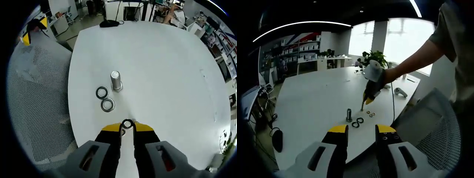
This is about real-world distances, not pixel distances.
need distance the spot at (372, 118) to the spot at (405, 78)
Roughly 1.23 m.
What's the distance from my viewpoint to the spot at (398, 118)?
Somewhere near 0.40 m.
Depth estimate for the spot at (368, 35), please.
About 3.04 m.
